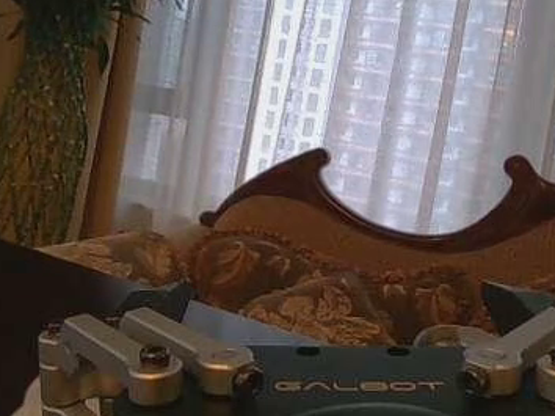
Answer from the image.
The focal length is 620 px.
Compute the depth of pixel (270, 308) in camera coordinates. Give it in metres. 1.399 metres
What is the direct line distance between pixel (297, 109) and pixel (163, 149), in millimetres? 643 millimetres
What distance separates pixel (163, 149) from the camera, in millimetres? 2644 millimetres
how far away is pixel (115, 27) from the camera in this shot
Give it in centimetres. 248.6 centimetres
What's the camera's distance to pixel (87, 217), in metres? 2.676 metres
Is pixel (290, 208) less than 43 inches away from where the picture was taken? No
